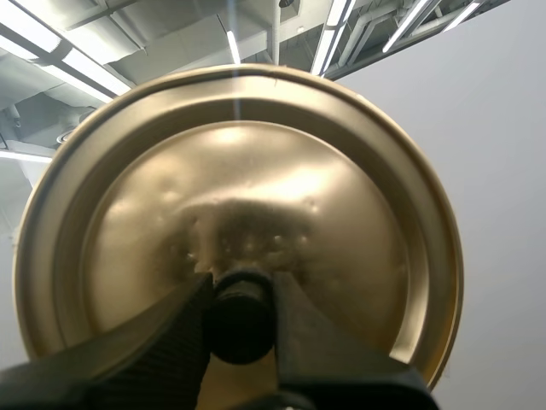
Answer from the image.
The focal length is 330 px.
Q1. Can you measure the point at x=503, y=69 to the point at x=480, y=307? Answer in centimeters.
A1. About 39.1 centimeters.

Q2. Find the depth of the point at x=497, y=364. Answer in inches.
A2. About 18.8 inches.

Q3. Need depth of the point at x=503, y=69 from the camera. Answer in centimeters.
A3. About 55.1 centimeters.

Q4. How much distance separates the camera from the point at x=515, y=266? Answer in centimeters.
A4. About 50.6 centimeters.

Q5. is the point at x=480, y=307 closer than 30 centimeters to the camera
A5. No.

